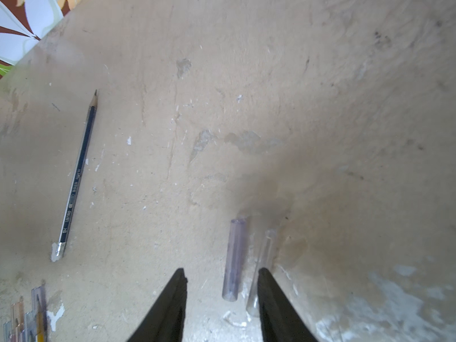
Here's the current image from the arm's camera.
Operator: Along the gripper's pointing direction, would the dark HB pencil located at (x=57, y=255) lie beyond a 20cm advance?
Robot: No
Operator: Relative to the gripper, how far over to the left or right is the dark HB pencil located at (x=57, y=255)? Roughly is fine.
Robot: From here, 0.19m left.
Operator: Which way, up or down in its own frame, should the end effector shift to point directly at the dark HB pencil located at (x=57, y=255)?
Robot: It's down in the gripper's frame.
